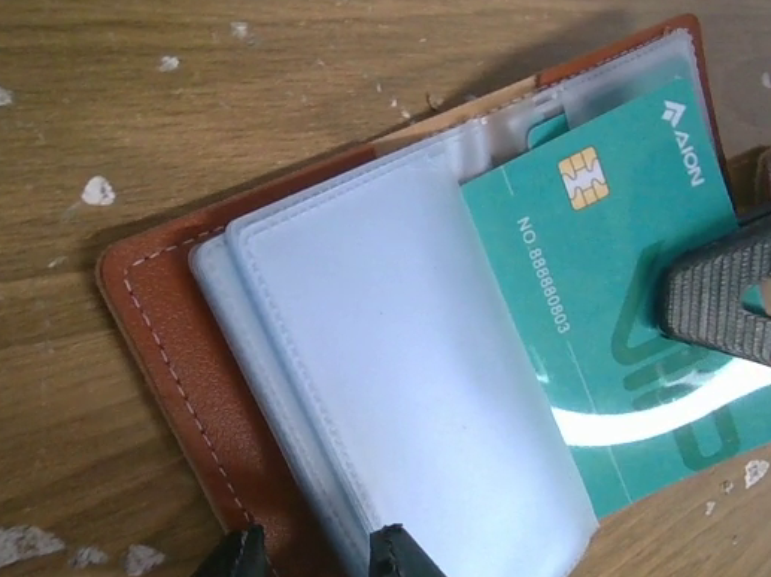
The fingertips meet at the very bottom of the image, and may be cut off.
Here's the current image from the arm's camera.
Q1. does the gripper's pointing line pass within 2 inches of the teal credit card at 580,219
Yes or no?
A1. No

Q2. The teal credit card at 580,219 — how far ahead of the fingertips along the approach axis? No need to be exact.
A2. It's 5 centimeters.

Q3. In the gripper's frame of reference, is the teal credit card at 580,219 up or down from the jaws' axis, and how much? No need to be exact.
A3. You'd move 5 centimeters up.

